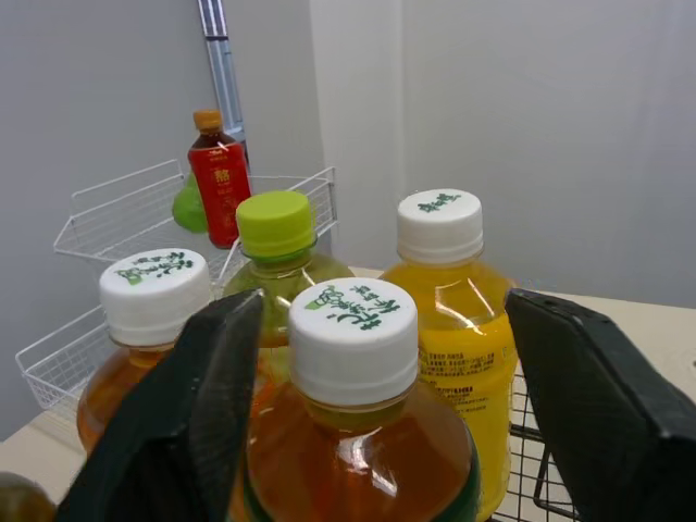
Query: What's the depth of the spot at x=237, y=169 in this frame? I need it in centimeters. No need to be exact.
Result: 49 cm or so.
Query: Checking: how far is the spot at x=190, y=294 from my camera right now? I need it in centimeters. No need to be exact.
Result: Looks like 13 cm.
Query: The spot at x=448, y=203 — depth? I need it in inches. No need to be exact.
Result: Its depth is about 6 in.
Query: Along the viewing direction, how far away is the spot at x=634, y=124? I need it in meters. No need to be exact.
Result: Looks like 0.78 m.
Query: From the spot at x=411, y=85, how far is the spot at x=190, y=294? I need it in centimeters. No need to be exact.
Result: It's about 87 cm.
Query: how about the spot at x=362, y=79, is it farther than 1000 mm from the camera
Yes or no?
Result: no
